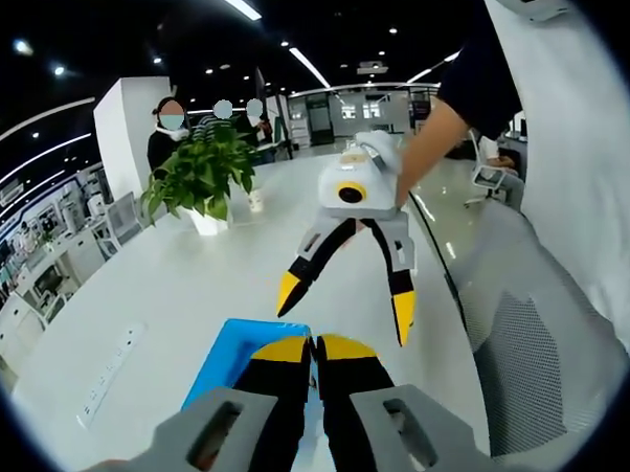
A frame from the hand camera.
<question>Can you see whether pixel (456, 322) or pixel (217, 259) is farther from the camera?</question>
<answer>Pixel (217, 259)</answer>
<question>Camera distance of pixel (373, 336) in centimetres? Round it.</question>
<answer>Roughly 28 cm</answer>
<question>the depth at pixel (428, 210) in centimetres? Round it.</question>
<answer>Roughly 234 cm</answer>
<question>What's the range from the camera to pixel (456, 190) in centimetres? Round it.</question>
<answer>Roughly 271 cm</answer>
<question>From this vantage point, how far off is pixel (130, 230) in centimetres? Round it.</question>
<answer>Roughly 182 cm</answer>
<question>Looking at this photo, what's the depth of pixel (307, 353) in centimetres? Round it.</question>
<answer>Roughly 10 cm</answer>
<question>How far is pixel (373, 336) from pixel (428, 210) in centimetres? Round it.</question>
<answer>Roughly 244 cm</answer>
